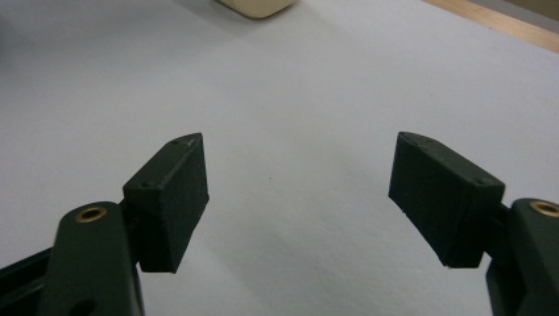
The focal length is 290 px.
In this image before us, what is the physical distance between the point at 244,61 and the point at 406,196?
0.187 meters

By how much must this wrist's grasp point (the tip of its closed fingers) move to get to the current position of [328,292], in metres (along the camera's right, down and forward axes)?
(0.016, 0.061, 0.030)

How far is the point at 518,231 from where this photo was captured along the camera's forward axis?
64mm

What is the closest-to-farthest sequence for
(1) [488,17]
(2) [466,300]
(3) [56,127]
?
(2) [466,300]
(3) [56,127]
(1) [488,17]

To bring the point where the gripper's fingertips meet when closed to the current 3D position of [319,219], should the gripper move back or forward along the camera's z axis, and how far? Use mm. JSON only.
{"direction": "forward", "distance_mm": 53}

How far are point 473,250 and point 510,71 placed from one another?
27.7 centimetres

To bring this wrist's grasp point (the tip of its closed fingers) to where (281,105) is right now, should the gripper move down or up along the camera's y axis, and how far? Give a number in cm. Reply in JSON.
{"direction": "up", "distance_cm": 4.5}

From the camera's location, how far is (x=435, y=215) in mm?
83

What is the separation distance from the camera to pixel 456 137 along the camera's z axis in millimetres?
214

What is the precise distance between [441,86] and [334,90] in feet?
0.320

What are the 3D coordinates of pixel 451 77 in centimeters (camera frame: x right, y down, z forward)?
(15.5, -7.3, 25.6)

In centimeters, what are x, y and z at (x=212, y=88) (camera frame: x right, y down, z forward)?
(-5.0, -5.3, 21.9)

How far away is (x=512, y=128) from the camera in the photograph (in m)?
0.225

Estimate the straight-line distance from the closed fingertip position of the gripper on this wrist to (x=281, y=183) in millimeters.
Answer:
66

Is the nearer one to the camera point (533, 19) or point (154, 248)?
point (154, 248)

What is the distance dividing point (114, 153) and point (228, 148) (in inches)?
2.79

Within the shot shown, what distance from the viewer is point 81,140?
0.596ft

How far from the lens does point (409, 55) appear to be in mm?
269

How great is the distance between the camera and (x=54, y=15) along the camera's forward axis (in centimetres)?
25.5

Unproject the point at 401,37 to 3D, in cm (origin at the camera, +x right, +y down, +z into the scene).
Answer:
(12.3, -12.1, 28.6)

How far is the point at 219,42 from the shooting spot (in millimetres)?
253

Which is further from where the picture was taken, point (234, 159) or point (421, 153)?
point (234, 159)

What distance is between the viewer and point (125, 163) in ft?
0.573

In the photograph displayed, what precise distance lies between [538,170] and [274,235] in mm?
194

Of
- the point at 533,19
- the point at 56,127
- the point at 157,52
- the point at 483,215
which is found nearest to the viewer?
the point at 483,215

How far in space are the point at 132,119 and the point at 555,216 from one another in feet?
0.697
